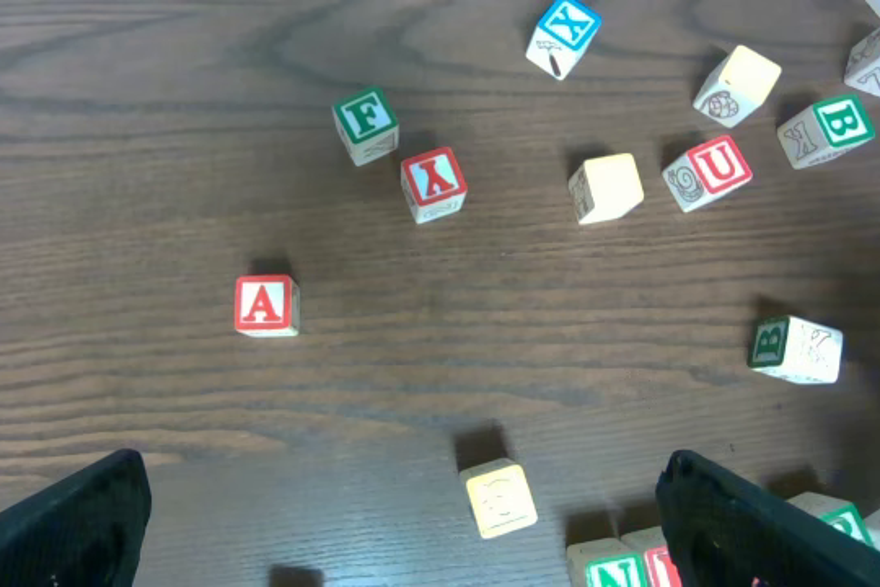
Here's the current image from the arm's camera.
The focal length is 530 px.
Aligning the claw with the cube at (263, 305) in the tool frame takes 7.4cm left and 6.0cm down.
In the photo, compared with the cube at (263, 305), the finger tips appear lower.
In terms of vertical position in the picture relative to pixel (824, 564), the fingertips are further up.
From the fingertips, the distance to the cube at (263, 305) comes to 20.7cm.
